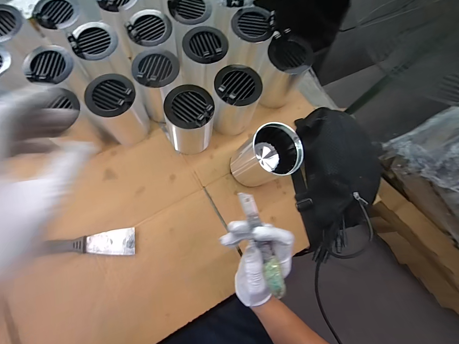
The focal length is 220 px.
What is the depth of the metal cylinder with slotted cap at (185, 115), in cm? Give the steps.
Edge pixels: (188, 84), (188, 154)
Real span across the view ≈ 13.5 cm
Apparent span = 154 - 84 = 70 px
Distance = focal length · real span / apparent span = 220 · 13.5 / 70 = 42.4 cm
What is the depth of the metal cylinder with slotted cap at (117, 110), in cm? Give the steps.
Edge pixels: (100, 76), (135, 144)
Real span across the view ≈ 14.7 cm
Apparent span = √((135 - 100)² + (144 - 76)²) = 76 px
Distance = focal length · real span / apparent span = 220 · 14.7 / 76 = 42.6 cm
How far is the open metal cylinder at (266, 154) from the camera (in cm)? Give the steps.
Edge pixels: (229, 167), (301, 141)
Real span across the view ≈ 14.2 cm
Apparent span = √((301 - 229)² + (167 - 141)²) = 77 px
Distance = focal length · real span / apparent span = 220 · 14.2 / 77 = 40.6 cm
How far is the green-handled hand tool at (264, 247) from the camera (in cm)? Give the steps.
Edge pixels: (247, 193), (281, 298)
Real span across the view ≈ 14.5 cm
Apparent span = √((281 - 247)² + (298 - 193)²) = 110 px
Distance = focal length · real span / apparent span = 220 · 14.5 / 110 = 29.0 cm
